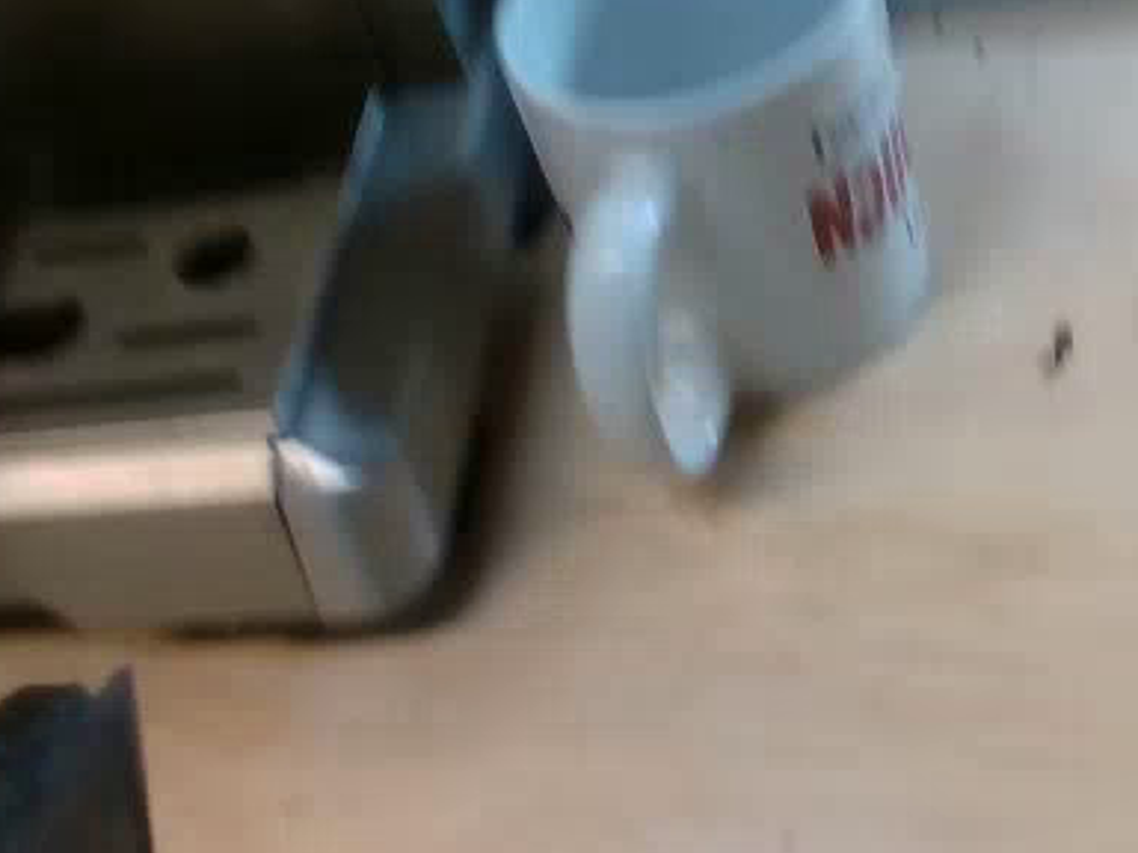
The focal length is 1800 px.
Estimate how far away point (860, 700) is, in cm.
35.5
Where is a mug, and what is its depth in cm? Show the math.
Location: (691, 31)
Edge pixels: (564, 208), (901, 126)
Apparent size = sqrt((901 - 564)^2 + (208 - 126)^2) = 347 px
Actual size ≈ 7.1 cm
Distance = focal length * actual size / apparent size = 1800 * 7.1 / 347 = 36.8 cm
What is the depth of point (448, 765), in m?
0.370
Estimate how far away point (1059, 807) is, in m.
0.331
